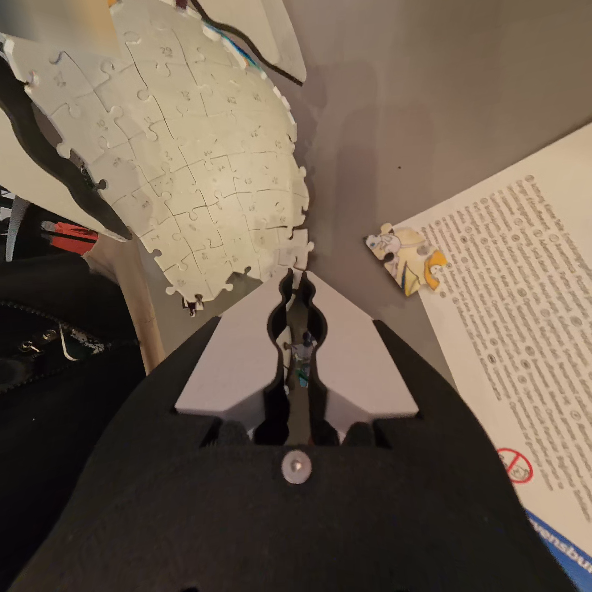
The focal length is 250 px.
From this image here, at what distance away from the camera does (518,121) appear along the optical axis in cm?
10.5

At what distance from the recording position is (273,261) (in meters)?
0.17

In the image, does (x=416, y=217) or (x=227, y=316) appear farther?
(x=416, y=217)

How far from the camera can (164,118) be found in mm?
120

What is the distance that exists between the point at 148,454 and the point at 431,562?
56mm

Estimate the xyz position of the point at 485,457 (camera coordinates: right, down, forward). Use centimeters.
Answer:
(4.2, 3.6, 5.5)

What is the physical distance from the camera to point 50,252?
44.5 cm

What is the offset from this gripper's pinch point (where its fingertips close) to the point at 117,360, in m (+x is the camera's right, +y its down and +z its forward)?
(-0.186, 0.082, 0.105)

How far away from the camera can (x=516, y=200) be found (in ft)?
0.34

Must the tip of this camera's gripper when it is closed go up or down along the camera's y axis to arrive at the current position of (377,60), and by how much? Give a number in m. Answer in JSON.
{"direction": "up", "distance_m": 0.124}

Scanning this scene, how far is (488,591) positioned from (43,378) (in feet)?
0.98

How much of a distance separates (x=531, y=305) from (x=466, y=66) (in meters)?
0.12

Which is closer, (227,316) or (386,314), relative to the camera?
(227,316)

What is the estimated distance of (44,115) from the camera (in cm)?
10.0

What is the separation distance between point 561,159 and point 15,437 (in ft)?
1.19

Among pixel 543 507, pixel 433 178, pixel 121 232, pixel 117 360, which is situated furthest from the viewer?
pixel 117 360

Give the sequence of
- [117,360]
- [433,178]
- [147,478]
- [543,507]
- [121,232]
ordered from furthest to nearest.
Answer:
[117,360] → [121,232] → [433,178] → [543,507] → [147,478]

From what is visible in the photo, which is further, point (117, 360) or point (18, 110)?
point (117, 360)

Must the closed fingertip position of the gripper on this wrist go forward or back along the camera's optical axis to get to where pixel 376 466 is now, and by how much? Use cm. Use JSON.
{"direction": "back", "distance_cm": 10.3}

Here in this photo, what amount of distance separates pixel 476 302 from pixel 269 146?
130 millimetres

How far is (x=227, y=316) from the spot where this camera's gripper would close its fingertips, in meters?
0.07

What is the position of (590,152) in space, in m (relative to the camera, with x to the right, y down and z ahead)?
(0.108, -0.053, 0.091)

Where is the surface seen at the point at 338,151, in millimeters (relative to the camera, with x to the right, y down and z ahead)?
(27, -90, 155)

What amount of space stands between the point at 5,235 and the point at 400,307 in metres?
1.77

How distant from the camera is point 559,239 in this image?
0.309 ft

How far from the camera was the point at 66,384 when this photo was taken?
219 mm

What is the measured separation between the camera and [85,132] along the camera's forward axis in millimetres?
112
